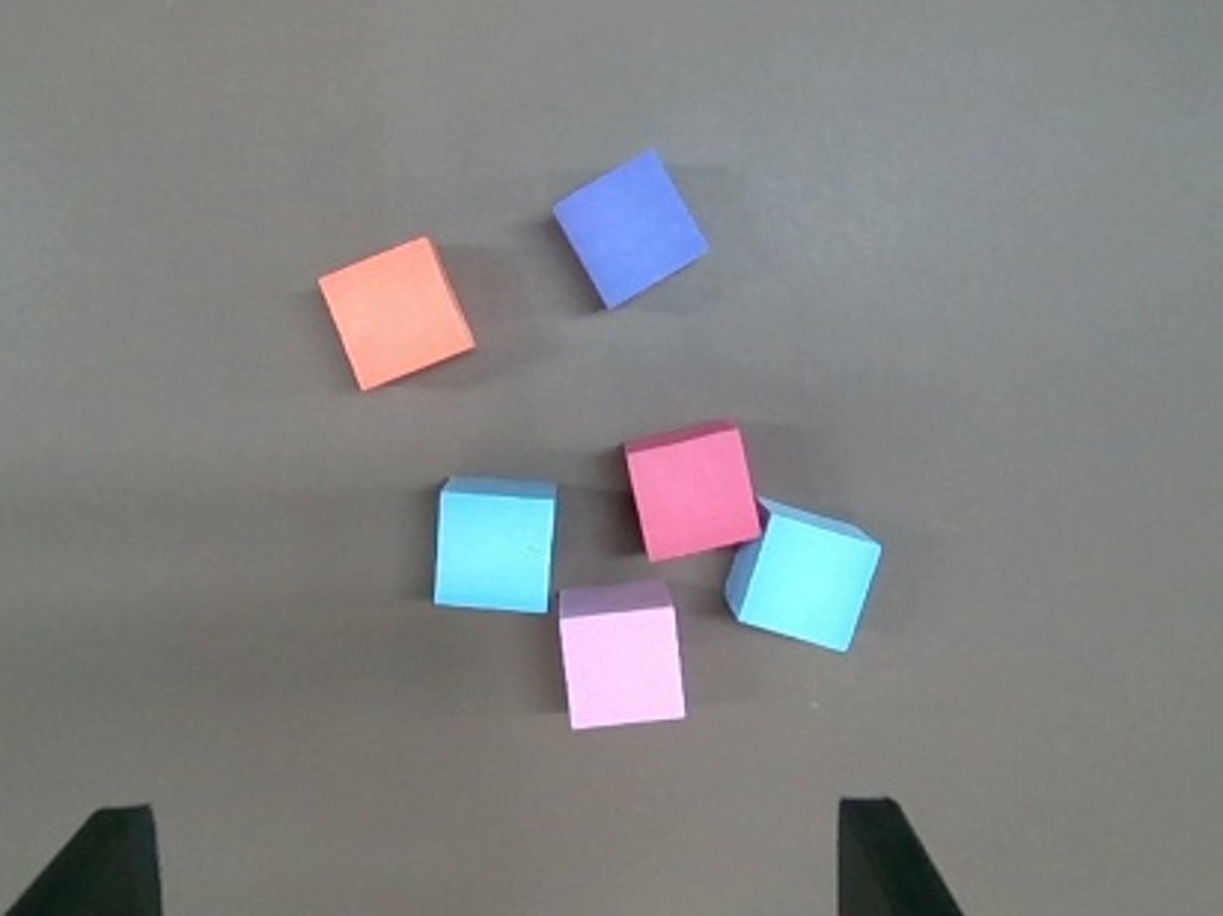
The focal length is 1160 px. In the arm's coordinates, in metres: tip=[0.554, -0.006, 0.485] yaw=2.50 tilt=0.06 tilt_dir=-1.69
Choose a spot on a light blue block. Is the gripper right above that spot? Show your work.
Light blue block: pixel (801, 575)
Going straight down, the gripper lands at: (575, 452)
Gap right in the picture ≈ 0.117 m
Gap up in the picture ≈ -0.058 m
Picture right, in the arm's axes = (cos(yaw), sin(yaw)) = (cos(2.50), sin(2.50)) = (-0.801, 0.598)
Picture up, in the arm's axes = (-sin(yaw), cos(yaw)) = (-0.598, -0.801)
Move = gap right × picture right + gap up × picture up = 0.117 × (-0.801, 0.598) + (-0.058) × (-0.598, -0.801) = (-0.059, 0.116) m
New position = tip + move = (0.554, -0.006) + (-0.059, 0.116) = (0.495, 0.110) m
Distance to move = √((-0.059)² + 0.116²) = 0.130 m
Lined up (within 0.02 m)? 0.130 ≥ 0.02, so no
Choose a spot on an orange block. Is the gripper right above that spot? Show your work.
Orange block: pixel (400, 322)
Going straight down, the gripper lands at: (575, 452)
Gap right in the picture ≈ -0.086 m
Gap up in the picture ≈ 0.075 m
Picture right, in the arm's axes = (cos(yaw), sin(yaw)) = (cos(2.50), sin(2.50)) = (-0.801, 0.598)
Picture up, in the arm's axes = (-sin(yaw), cos(yaw)) = (-0.598, -0.801)
Move = gap right × picture right + gap up × picture up = -0.086 × (-0.801, 0.598) + 0.075 × (-0.598, -0.801) = (0.024, -0.112) m
New position = tip + move = (0.554, -0.006) + (0.024, -0.112) = (0.578, -0.118) m
Distance to move = √(0.024² + (-0.112)²) = 0.115 m
Lined up (within 0.02 m)? 0.115 ≥ 0.02, so no
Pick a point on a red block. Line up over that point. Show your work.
Red block: pixel (691, 474)
Going straight down, the gripper lands at: (575, 452)
Gap right in the picture ≈ 0.061 m
Gap up in the picture ≈ -0.006 m
Picture right, in the arm's axes = (cos(yaw), sin(yaw)) = (cos(2.50), sin(2.50)) = (-0.801, 0.598)
Picture up, in the arm's axes = (-sin(yaw), cos(yaw)) = (-0.598, -0.801)
Move = gap right × picture right + gap up × picture up = 0.061 × (-0.801, 0.598) + (-0.006) × (-0.598, -0.801) = (-0.045, 0.041) m
New position = tip + move = (0.554, -0.006) + (-0.045, 0.041) = (0.509, 0.035) m
Distance to move = √((-0.045)² + 0.041²) = 0.061 m
Already lined up (within 0.02 m)? 0.061 ≥ 0.02, so no
